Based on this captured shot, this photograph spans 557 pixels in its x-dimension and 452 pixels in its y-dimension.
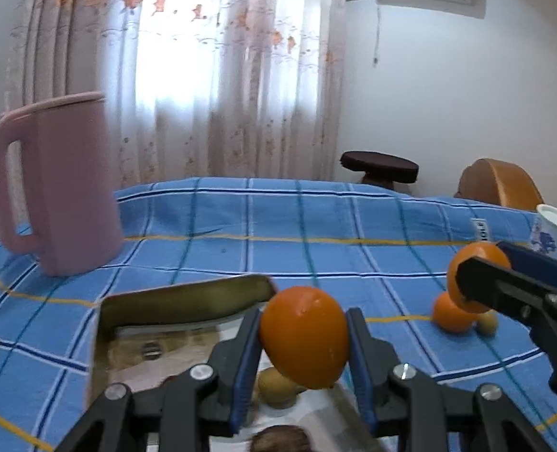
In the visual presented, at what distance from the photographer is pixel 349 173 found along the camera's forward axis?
8.217 ft

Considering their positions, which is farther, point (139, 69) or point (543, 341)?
point (139, 69)

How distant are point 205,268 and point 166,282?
0.051 metres

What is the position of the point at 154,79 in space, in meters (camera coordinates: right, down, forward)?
(-0.492, -0.578, 0.971)

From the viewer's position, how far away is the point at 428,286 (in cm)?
31.1

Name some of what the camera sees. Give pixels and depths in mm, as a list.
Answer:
- blue checked tablecloth (312, 227): 413 mm
- metal tray (183, 299): 234 mm
- small yellow-brown fruit (276, 387): 167 mm
- small yellowish fruit (486, 323): 228 mm
- pink jug (68, 184): 274 mm

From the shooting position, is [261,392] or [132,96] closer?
[261,392]

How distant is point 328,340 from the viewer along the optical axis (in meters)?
0.096

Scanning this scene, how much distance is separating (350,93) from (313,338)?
2.678 m

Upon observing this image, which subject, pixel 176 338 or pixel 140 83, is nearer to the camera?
pixel 176 338

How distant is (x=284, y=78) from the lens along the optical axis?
1699 millimetres

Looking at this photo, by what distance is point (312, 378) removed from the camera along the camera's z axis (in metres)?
0.096

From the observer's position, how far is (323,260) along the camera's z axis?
14.19 inches

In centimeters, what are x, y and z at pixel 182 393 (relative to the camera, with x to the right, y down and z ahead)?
(-2.7, 4.4, 6.7)

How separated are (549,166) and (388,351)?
2.820 metres

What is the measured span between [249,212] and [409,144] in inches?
91.27

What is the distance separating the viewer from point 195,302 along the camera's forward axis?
0.239m

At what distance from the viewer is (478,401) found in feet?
0.176
